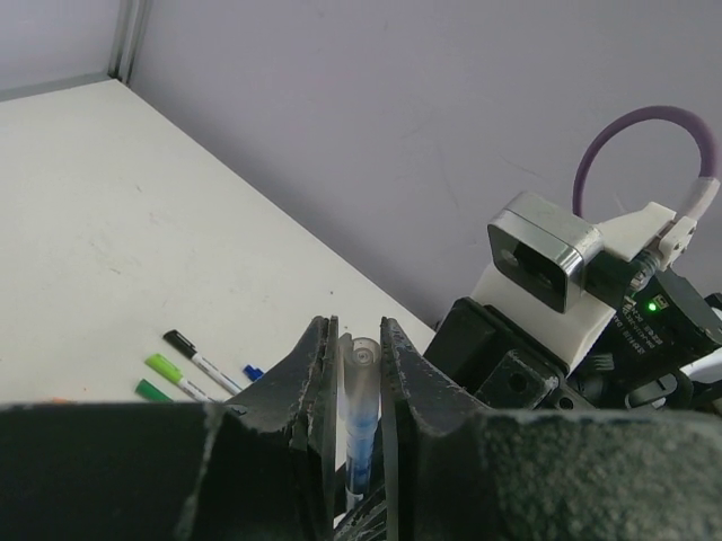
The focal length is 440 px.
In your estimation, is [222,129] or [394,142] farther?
[222,129]

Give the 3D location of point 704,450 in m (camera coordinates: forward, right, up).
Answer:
(0.031, 0.025, -0.013)

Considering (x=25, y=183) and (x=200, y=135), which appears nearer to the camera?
(x=25, y=183)

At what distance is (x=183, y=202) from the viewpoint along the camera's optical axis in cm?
64.9

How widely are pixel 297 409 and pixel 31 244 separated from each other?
556 mm

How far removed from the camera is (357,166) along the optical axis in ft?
2.334

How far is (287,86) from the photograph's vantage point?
0.687 m

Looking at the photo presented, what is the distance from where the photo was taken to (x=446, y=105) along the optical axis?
61.4 centimetres

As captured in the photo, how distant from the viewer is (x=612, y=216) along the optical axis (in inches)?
23.55

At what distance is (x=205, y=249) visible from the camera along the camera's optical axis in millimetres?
618

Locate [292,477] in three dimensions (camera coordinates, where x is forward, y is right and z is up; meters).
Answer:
(0.061, -0.010, -0.028)

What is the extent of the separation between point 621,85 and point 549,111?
81 millimetres

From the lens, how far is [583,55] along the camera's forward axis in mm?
521

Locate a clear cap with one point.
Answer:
[362, 383]

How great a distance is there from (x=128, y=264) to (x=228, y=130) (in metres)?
0.334

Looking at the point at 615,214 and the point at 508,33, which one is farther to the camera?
the point at 615,214

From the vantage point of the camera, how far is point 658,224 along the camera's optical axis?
0.563 ft

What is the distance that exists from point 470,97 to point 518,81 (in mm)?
63
